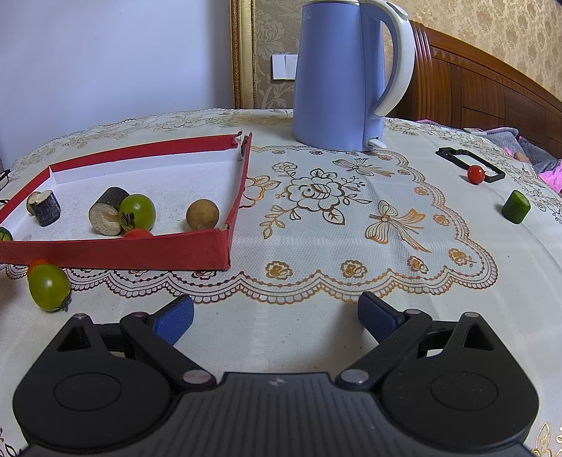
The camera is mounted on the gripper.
Input: Is pixel [190, 179] nearer the camera than pixel [274, 19], or is it the reverse?
Output: pixel [190, 179]
Input: Pixel [260, 343] or pixel [287, 103]: which one is farther away from the camera?
Output: pixel [287, 103]
Input: distance from camera to pixel [200, 175]? I need it in millimeters. Digits only.
Output: 286
Input: Is pixel [362, 180] out past 510 mm from the camera?
Output: no
